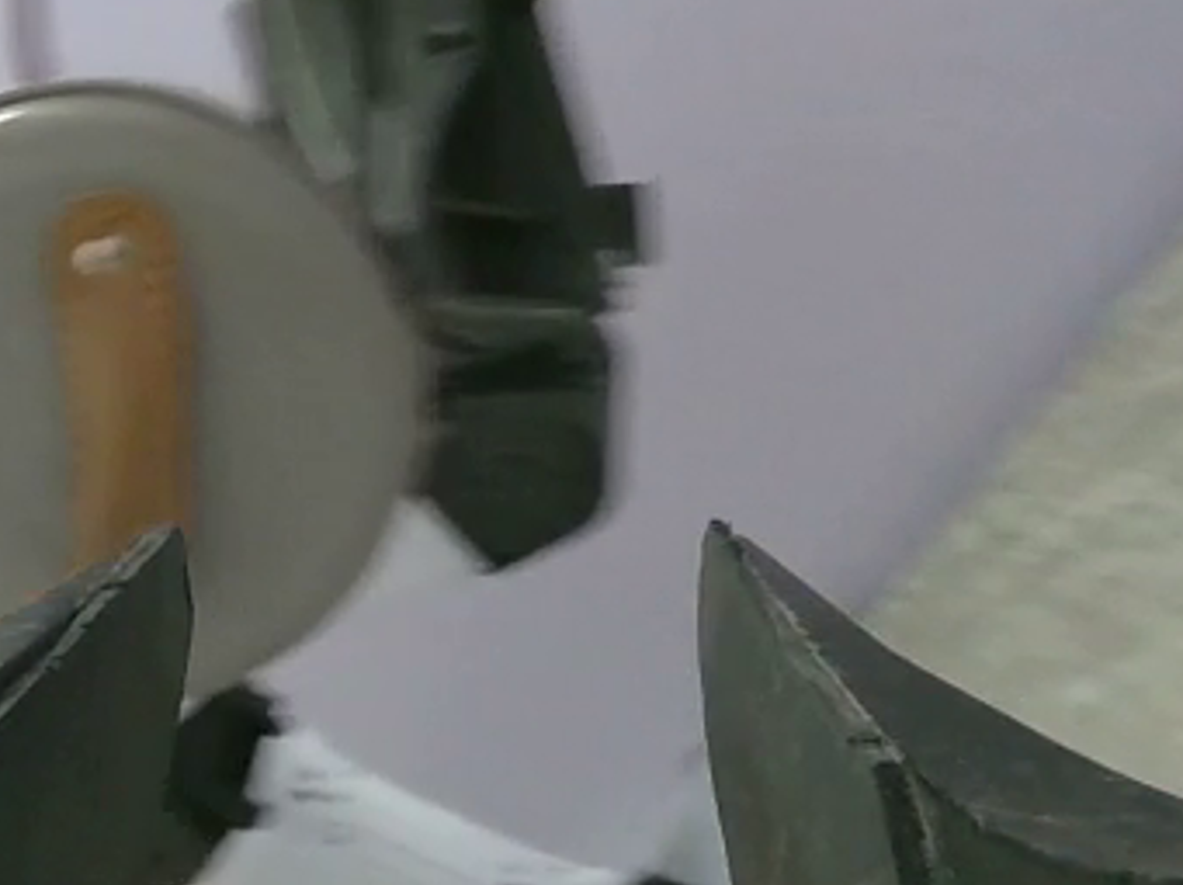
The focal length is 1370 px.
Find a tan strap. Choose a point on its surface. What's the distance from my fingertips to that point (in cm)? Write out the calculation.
Where the fingertips would meet: pixel (438, 558), depth ≈ 14.9 cm
Tan strap: pixel (109, 258), depth ≈ 21.0 cm
Ahead = object depth - fingertip depth = 21.0 - 14.9 = 6.1 cm
Right of the fingertips ≈ -5.3 cm
Down from the fingertips ≈ -3.8 cm
Total distance = √(ahead² + right² + down²) = √(6.1² + (-5.3)² + (-3.8)²) = 8.9 cm
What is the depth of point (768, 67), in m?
0.779
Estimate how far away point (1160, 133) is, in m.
0.796
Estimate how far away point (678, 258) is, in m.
0.821
